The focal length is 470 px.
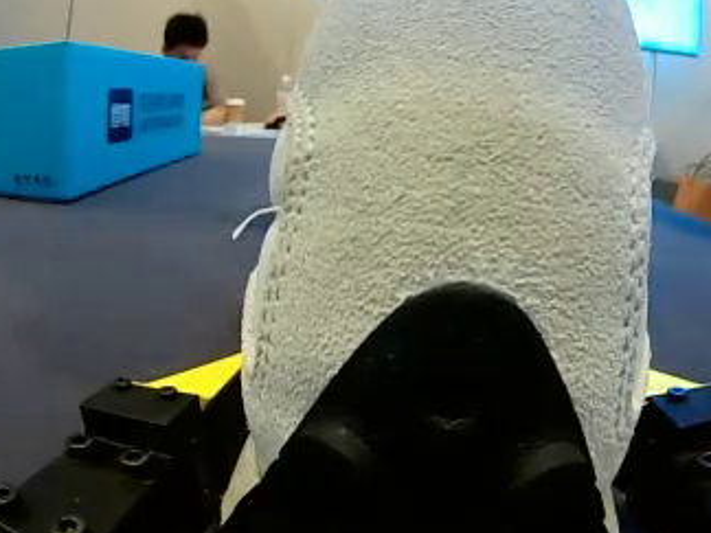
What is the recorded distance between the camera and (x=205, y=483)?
9.1cm

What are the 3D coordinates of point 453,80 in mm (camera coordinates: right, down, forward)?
(17, -32, 75)

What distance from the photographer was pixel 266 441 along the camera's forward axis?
0.287ft

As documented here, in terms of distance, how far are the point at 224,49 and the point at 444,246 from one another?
2.689 m

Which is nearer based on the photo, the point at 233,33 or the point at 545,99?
the point at 545,99

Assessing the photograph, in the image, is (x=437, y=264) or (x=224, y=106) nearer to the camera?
(x=437, y=264)

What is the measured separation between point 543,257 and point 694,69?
2484mm

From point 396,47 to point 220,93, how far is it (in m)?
2.656

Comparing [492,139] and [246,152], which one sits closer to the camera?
[492,139]

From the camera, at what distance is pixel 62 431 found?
0.389ft

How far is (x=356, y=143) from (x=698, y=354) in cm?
18.9

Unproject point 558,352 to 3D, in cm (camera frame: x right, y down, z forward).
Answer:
(3.3, 1.5, 7.1)

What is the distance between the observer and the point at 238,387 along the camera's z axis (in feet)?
0.371

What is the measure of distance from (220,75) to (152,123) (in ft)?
7.088

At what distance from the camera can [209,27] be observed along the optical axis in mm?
2339

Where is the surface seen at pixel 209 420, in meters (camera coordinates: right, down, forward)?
(-0.034, 0.036, 0.099)

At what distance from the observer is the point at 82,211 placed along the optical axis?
1.115 feet

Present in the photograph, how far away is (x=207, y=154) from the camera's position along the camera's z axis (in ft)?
2.231

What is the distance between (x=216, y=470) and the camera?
0.097 meters

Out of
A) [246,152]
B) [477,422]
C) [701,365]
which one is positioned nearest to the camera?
[477,422]

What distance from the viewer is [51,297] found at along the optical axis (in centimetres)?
19.9

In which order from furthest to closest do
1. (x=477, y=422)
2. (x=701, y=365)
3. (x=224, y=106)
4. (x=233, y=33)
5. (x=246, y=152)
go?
(x=233, y=33) > (x=224, y=106) > (x=246, y=152) > (x=701, y=365) > (x=477, y=422)
